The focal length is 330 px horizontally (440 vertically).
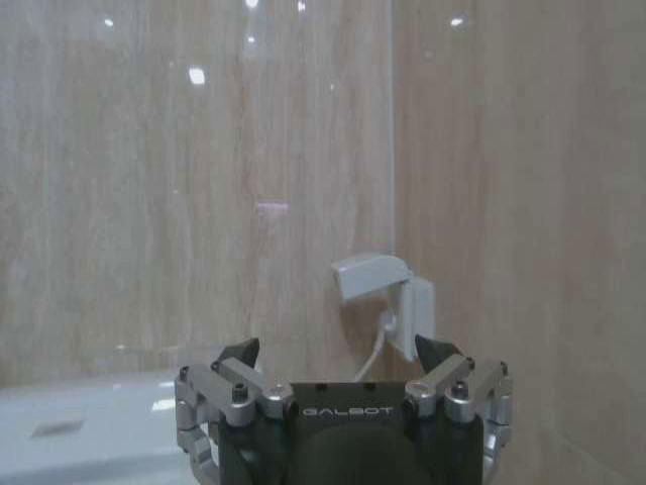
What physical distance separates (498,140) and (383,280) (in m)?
0.213

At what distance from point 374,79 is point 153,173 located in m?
0.412

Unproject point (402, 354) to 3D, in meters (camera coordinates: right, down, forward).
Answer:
(0.126, 0.131, 0.534)

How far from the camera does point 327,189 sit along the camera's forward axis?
578 mm

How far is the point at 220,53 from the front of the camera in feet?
1.859

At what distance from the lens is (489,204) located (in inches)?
17.39

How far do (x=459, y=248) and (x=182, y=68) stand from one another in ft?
1.681

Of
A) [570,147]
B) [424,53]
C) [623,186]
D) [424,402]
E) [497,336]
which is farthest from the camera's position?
[424,53]

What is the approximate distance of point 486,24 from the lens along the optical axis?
44.8 centimetres

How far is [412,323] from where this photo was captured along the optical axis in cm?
51.7

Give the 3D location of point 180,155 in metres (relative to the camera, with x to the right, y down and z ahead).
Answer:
(-0.244, -0.117, 0.542)

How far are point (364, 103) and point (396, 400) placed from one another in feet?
1.759

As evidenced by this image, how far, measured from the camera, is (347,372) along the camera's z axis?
1.830 ft

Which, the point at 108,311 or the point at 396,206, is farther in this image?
the point at 396,206

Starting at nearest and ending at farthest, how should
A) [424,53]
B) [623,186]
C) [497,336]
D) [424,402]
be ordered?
[424,402] < [623,186] < [497,336] < [424,53]

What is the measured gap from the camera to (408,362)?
0.559m

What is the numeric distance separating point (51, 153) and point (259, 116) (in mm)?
330

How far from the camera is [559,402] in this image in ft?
1.093

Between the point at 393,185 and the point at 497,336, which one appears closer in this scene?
the point at 497,336

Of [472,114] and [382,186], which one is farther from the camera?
[382,186]

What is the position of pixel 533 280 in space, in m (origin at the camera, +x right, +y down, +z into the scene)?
(0.236, 0.028, 0.366)

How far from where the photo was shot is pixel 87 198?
51.3cm

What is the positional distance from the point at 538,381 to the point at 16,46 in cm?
82.1
